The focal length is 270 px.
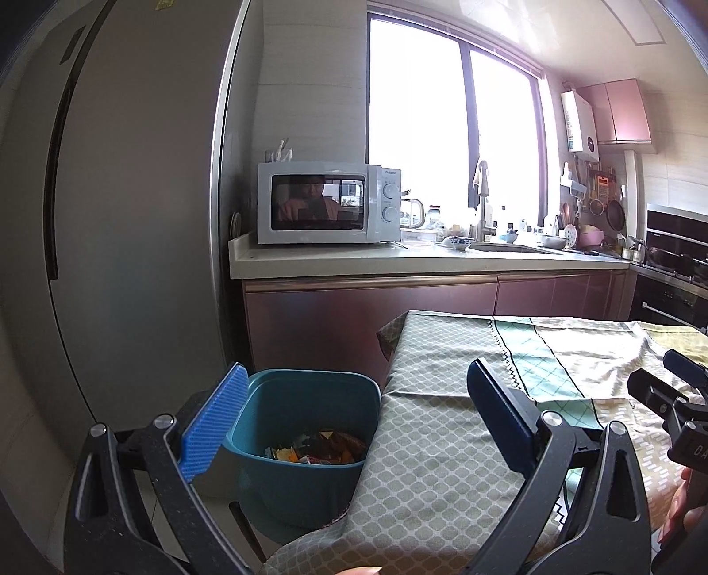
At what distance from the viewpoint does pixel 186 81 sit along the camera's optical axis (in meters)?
0.35

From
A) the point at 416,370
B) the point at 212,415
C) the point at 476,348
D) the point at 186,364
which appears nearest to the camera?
the point at 212,415

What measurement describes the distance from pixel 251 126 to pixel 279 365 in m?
0.89

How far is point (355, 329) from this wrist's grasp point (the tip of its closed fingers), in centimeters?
55.6

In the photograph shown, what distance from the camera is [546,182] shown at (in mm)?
1585

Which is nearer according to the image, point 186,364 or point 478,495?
point 478,495

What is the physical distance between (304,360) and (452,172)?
1.28 metres

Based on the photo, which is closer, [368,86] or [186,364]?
[186,364]

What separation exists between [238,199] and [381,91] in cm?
101.5

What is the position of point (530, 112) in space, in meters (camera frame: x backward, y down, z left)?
(-1.437, -1.309, -1.304)

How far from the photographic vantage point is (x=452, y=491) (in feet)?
0.49

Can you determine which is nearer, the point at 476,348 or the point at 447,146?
the point at 476,348

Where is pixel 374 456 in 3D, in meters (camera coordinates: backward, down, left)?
(-0.192, 0.139, -0.014)

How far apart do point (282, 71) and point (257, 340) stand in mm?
1129

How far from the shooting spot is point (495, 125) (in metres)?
1.40

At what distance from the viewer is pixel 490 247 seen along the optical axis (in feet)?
4.08

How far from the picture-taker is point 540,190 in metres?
1.62

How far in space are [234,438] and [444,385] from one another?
0.844ft

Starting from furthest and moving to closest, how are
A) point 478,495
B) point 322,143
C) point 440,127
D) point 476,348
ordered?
point 440,127 → point 322,143 → point 476,348 → point 478,495

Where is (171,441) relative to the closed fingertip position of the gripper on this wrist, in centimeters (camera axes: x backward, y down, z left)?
(7.4, 1.1, 5.4)

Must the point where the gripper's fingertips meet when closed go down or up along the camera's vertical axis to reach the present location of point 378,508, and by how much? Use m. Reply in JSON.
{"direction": "down", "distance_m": 0.118}

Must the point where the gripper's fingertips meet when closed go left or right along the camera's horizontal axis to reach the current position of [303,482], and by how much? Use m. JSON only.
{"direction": "left", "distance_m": 0.057}

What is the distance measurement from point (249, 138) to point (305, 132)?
26.1 cm

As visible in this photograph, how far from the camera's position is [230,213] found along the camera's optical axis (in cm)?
62.8

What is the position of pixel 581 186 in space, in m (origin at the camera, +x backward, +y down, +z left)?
(-1.430, -0.746, -1.685)

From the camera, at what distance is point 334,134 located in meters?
1.06

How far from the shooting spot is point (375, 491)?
156mm
